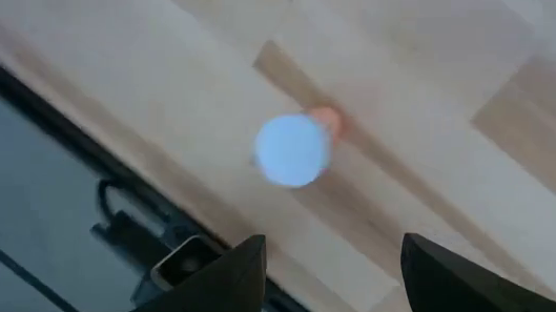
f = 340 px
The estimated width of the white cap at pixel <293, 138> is 2.7 centimetres.
